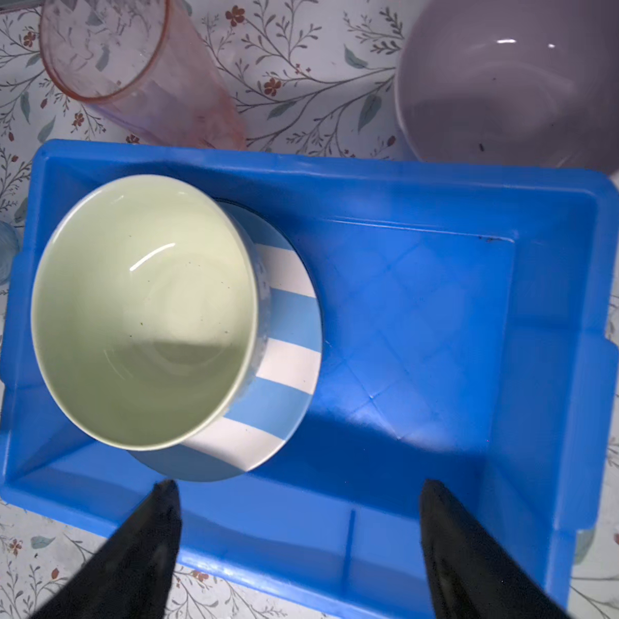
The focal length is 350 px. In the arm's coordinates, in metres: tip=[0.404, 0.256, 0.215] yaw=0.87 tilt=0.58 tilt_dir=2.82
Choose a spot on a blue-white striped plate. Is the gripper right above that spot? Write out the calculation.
Blue-white striped plate: at (239, 441)
Going straight down, the gripper lands at: (355, 383)
Error right in the image ≈ -0.082 m
Error up in the image ≈ -0.036 m
Image right, in the arm's axes = (cos(yaw), sin(yaw)) = (cos(0.87), sin(0.87)) = (0.645, 0.764)
Image up, in the arm's axes = (-sin(yaw), cos(yaw)) = (-0.764, 0.645)
Move = error right · image right + error up · image up = -0.082 · (0.645, 0.764) + (-0.036) · (-0.764, 0.645) = (-0.025, -0.086) m
Target = tip + move = (0.404, 0.256) + (-0.025, -0.086) = (0.379, 0.170) m
Length of the move = √((-0.025)² + (-0.086)²) = 0.090 m
Lined up (within 0.02 m)? 0.090 ≥ 0.02, so no
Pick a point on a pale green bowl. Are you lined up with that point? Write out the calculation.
Pale green bowl: at (150, 295)
Going straight down, the gripper lands at: (355, 383)
Error right in the image ≈ -0.155 m
Error up in the image ≈ 0.067 m
Image right, in the arm's axes = (cos(yaw), sin(yaw)) = (cos(0.87), sin(0.87)) = (0.645, 0.764)
Image up, in the arm's axes = (-sin(yaw), cos(yaw)) = (-0.764, 0.645)
Move = error right · image right + error up · image up = -0.155 · (0.645, 0.764) + 0.067 · (-0.764, 0.645) = (-0.151, -0.075) m
Target = tip + move = (0.404, 0.256) + (-0.151, -0.075) = (0.253, 0.181) m
Length of the move = √((-0.151)² + (-0.075)²) = 0.169 m
Lined up (within 0.02 m)? 0.169 ≥ 0.02, so no
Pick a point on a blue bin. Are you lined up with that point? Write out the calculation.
Blue bin: at (459, 261)
Going straight down, the gripper lands at: (355, 383)
Error right in the image ≈ 0.083 m
Error up in the image ≈ 0.092 m
Image right, in the arm's axes = (cos(yaw), sin(yaw)) = (cos(0.87), sin(0.87)) = (0.645, 0.764)
Image up, in the arm's axes = (-sin(yaw), cos(yaw)) = (-0.764, 0.645)
Move = error right · image right + error up · image up = 0.083 · (0.645, 0.764) + 0.092 · (-0.764, 0.645) = (-0.017, 0.123) m
Target = tip + move = (0.404, 0.256) + (-0.017, 0.123) = (0.387, 0.379) m
Length of the move = √((-0.017)² + 0.123²) = 0.124 m
Lined up (within 0.02 m)? 0.124 ≥ 0.02, so no
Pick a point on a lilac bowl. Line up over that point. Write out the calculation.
Lilac bowl: at (532, 82)
Going straight down, the gripper lands at: (355, 383)
Error right in the image ≈ 0.139 m
Error up in the image ≈ 0.220 m
Image right, in the arm's axes = (cos(yaw), sin(yaw)) = (cos(0.87), sin(0.87)) = (0.645, 0.764)
Image up, in the arm's axes = (-sin(yaw), cos(yaw)) = (-0.764, 0.645)
Move = error right · image right + error up · image up = 0.139 · (0.645, 0.764) + 0.220 · (-0.764, 0.645) = (-0.078, 0.248) m
Target = tip + move = (0.404, 0.256) + (-0.078, 0.248) = (0.326, 0.504) m
Length of the move = √((-0.078)² + 0.248²) = 0.260 m
Lined up already (within 0.02 m)? 0.260 ≥ 0.02, so no
